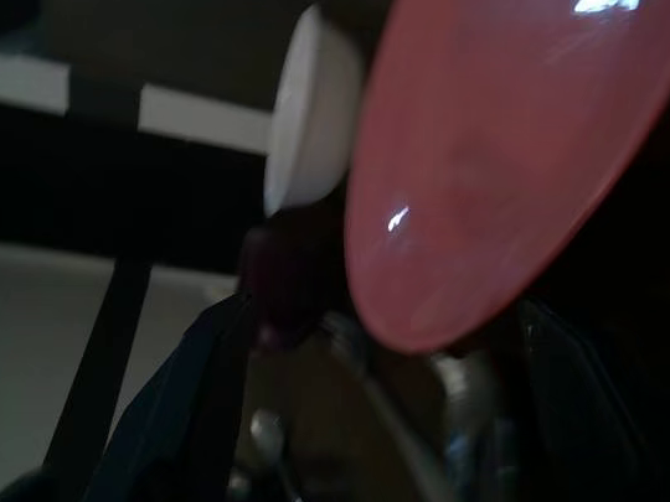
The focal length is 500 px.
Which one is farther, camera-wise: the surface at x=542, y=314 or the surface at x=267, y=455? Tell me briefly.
The surface at x=267, y=455 sits farther back.
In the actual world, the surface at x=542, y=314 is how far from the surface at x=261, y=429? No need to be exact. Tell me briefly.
They're about 37 cm apart.
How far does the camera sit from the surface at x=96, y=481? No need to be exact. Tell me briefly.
Close to 6 cm.
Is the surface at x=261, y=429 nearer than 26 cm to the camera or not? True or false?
False
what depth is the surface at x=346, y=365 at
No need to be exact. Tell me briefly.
27 cm or so.
